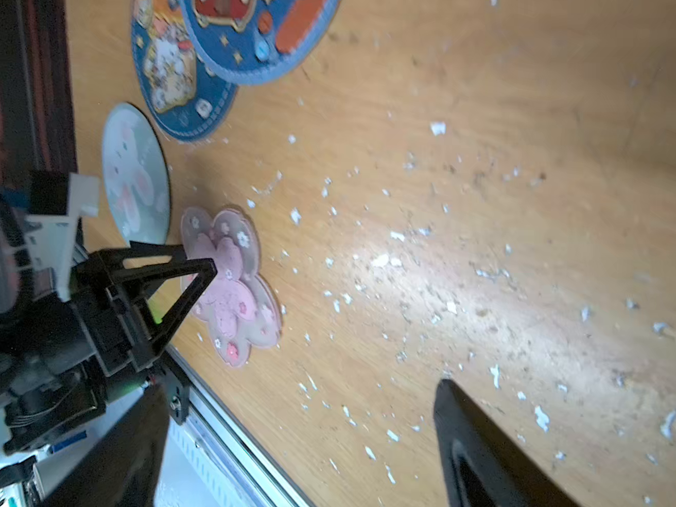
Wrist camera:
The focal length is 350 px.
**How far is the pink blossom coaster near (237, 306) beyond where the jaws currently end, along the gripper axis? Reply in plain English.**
The approach depth from the fingertips to the pink blossom coaster is about 18.4 cm.

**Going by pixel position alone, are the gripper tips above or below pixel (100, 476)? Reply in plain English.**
The gripper tips appear above pixel (100, 476) in the picture.

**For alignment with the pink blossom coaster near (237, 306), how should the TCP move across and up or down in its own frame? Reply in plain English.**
In the gripper's frame, pointing the fingers straight at the pink blossom coaster near (237, 306) calls for a shift of 5.0 cm left and 13.3 cm down.

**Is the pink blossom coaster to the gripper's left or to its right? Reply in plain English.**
The pink blossom coaster lies to the gripper's left.

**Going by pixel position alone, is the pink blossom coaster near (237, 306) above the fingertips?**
Yes.

